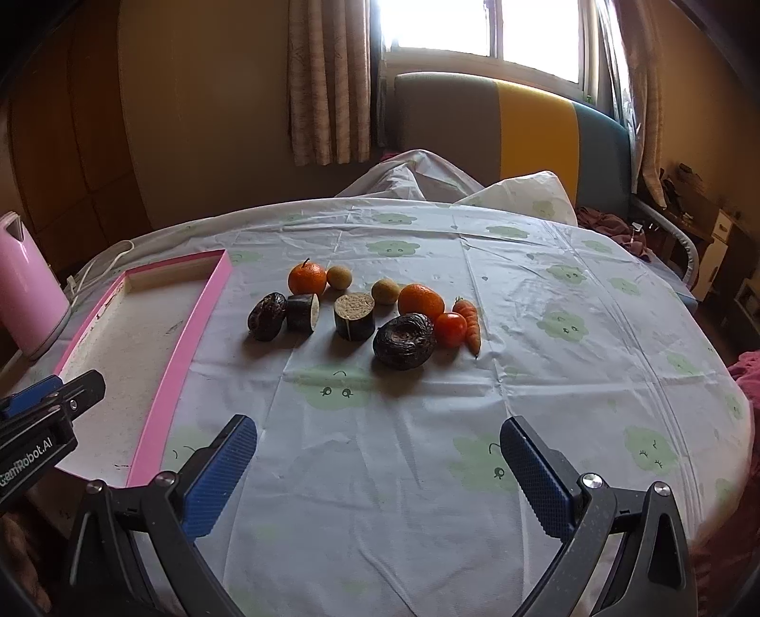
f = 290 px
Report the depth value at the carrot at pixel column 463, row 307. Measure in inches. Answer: Roughly 9.7 inches
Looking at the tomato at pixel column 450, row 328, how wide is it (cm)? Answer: Roughly 2.6 centimetres
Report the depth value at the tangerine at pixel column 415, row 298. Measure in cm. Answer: Roughly 23.6 centimetres
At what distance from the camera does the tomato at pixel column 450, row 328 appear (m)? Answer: Roughly 0.222 metres
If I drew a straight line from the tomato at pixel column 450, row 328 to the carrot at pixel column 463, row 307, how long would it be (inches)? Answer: Roughly 1.5 inches
